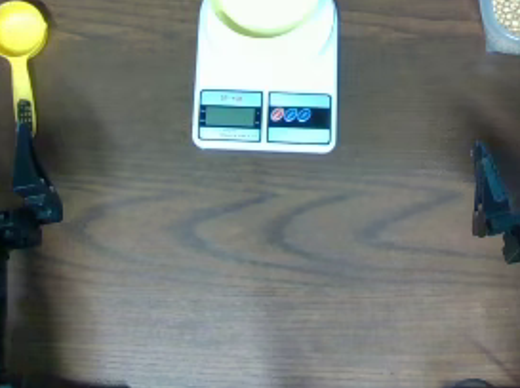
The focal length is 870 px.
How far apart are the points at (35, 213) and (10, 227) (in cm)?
4.0
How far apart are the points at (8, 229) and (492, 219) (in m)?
0.386
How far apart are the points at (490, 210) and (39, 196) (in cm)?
36.5
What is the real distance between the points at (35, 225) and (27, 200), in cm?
2.9
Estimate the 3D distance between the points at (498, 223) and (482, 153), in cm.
7.1
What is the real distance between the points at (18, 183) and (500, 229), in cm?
39.2
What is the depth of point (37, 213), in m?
0.732
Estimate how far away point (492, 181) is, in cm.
71.3
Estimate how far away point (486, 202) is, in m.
0.700
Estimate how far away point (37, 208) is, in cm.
72.0
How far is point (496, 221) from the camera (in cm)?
68.9
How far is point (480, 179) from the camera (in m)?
0.747
